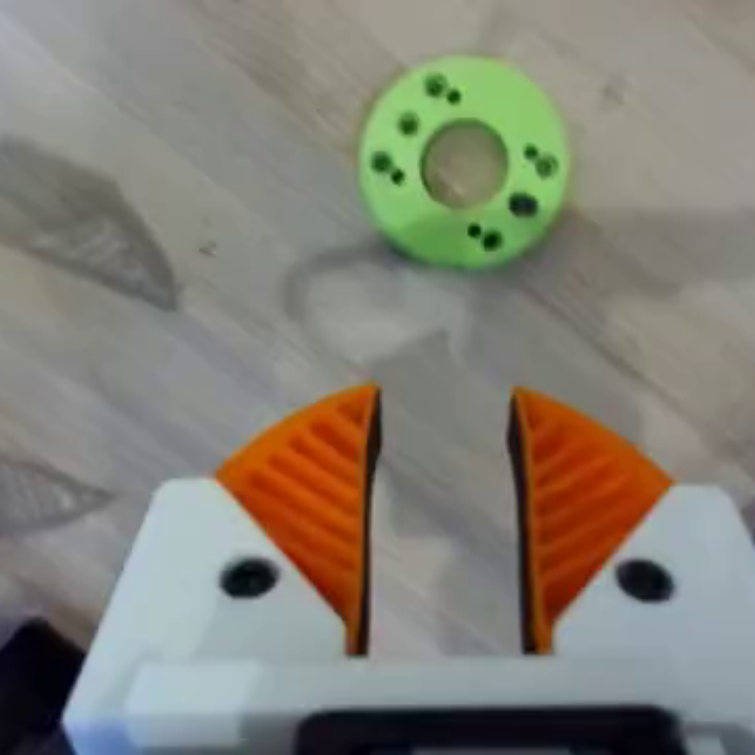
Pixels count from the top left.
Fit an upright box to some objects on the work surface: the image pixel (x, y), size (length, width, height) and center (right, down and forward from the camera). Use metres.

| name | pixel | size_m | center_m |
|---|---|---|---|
| green ring | [399, 126] | [0.086, 0.084, 0.021] | [0.037, -0.092, 0.330] |

